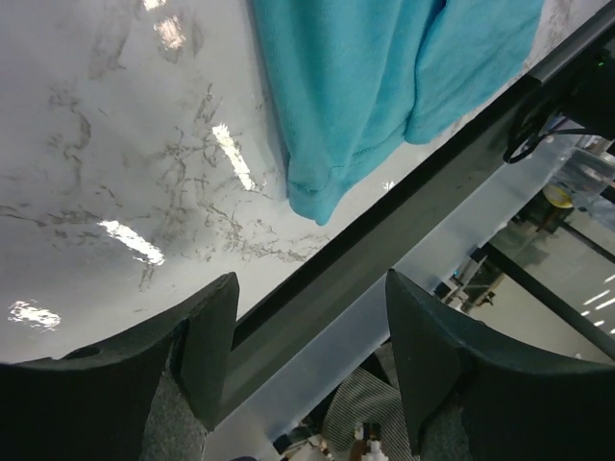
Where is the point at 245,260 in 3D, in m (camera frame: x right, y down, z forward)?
(-0.034, 0.015, 0.192)

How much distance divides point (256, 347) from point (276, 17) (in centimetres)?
23.0

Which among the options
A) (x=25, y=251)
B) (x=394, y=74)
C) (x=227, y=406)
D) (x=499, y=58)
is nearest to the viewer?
(x=25, y=251)

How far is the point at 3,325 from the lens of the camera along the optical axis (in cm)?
11.6

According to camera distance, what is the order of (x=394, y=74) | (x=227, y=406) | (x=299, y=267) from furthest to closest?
1. (x=227, y=406)
2. (x=299, y=267)
3. (x=394, y=74)

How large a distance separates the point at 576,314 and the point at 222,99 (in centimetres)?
420.0

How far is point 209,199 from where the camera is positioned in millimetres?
142

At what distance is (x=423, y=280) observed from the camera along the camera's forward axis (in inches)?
23.84

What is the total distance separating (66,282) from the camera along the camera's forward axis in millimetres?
122

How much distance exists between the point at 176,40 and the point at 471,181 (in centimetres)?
34.2

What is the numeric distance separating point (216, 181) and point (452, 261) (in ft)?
2.028

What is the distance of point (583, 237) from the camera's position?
3508 mm

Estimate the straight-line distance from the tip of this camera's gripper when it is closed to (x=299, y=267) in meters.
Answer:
0.095

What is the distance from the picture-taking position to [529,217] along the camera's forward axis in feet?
11.196

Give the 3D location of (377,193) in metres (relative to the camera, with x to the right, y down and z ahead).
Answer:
(0.042, -0.025, 0.249)

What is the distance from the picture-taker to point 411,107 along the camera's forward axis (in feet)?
0.564

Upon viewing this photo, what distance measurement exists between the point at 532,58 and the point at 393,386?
818 millimetres

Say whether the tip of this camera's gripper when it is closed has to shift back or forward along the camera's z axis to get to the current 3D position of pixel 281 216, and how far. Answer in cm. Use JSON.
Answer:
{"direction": "forward", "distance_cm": 3.7}

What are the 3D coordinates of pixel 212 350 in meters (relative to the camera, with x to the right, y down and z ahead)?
(-0.030, 0.035, 0.112)

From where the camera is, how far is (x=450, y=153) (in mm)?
297

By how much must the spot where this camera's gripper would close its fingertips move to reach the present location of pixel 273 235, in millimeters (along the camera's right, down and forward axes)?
(-19, -17, 45)

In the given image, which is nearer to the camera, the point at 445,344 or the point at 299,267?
the point at 445,344

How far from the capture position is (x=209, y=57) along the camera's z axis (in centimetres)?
10.4

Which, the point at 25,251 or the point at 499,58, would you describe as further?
the point at 499,58

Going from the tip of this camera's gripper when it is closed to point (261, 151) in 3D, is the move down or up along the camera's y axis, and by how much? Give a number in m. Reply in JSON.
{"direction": "up", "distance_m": 0.050}

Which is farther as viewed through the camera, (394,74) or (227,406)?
(227,406)

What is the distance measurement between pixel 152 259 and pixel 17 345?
0.165 feet
